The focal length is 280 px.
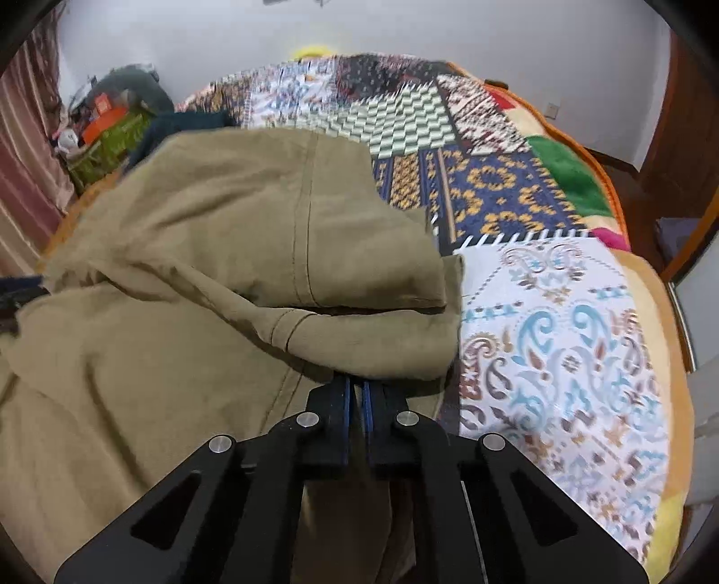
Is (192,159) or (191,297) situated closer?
(191,297)

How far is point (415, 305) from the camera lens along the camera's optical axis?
5.04 inches

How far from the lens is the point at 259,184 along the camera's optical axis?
173 mm

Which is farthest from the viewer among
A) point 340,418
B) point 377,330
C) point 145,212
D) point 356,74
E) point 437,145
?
point 356,74

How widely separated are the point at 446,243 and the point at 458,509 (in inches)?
6.24

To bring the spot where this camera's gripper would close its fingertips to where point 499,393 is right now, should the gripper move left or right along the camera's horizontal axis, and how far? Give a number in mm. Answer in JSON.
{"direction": "right", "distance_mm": 65}

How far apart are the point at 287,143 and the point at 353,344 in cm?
21.4

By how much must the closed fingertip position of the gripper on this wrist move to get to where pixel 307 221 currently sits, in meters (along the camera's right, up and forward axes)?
(-0.025, 0.077, 0.013)

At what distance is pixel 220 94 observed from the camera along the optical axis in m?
0.49

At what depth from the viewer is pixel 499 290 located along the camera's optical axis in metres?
0.13

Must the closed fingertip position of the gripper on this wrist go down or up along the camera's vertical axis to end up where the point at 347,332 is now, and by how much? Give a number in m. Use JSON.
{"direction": "up", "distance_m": 0.022}

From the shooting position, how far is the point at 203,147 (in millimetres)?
179

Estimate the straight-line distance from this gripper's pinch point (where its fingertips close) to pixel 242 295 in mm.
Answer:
67

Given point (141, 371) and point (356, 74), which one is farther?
point (356, 74)

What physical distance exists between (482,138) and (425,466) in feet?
1.02

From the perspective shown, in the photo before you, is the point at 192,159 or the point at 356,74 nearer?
the point at 192,159

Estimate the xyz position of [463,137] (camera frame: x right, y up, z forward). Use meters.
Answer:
(0.126, 0.181, 0.258)

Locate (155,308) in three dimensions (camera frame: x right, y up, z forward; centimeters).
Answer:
(-10.7, -0.6, 12.4)

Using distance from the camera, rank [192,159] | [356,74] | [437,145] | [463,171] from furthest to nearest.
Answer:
[356,74], [437,145], [463,171], [192,159]

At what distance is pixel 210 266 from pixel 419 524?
0.471ft

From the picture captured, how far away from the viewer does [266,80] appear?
0.48 metres

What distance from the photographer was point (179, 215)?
0.14m

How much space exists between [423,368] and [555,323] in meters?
0.07

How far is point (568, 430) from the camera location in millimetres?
80

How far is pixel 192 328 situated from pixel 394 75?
51.2cm

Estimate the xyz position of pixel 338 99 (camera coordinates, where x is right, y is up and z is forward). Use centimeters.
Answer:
(-2.4, 35.3, 40.5)

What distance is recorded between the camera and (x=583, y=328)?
9.9cm
